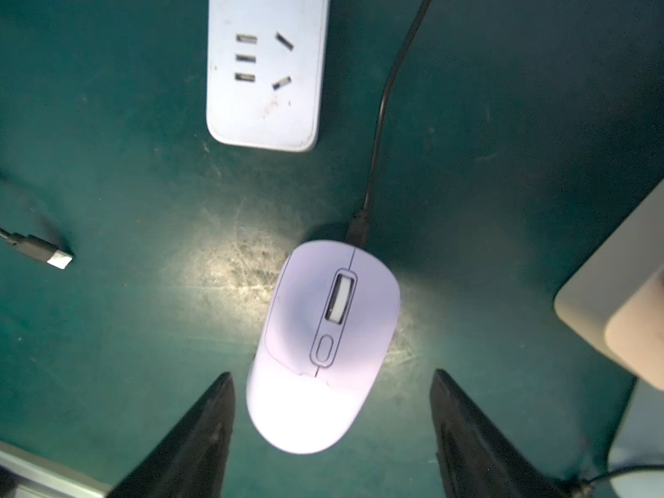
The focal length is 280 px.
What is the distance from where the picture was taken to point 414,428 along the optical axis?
16.8cm

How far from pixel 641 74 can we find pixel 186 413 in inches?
8.90

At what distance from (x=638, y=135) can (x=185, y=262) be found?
23.4 centimetres

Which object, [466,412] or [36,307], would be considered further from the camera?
[36,307]

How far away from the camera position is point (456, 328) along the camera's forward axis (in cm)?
15.5

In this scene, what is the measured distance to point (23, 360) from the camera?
166 mm

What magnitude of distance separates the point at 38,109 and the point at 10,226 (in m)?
0.063

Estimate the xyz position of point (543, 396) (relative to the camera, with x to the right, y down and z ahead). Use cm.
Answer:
(11.7, 7.6, 16.2)

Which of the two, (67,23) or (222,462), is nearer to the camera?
(222,462)

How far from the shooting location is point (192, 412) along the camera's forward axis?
0.084 metres

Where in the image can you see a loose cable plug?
(57, 258)

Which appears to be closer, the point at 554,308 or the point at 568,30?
the point at 568,30

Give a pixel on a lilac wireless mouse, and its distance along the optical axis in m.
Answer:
(327,345), 0.109 m

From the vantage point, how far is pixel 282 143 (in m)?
0.112

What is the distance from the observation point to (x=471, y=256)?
147 millimetres

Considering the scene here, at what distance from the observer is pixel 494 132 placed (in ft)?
0.440

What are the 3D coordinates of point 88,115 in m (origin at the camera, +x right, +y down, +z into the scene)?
(-0.124, -0.063, 0.136)

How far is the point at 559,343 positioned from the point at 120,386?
25.1 centimetres

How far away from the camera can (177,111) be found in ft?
0.442

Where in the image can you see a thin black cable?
(379, 129)
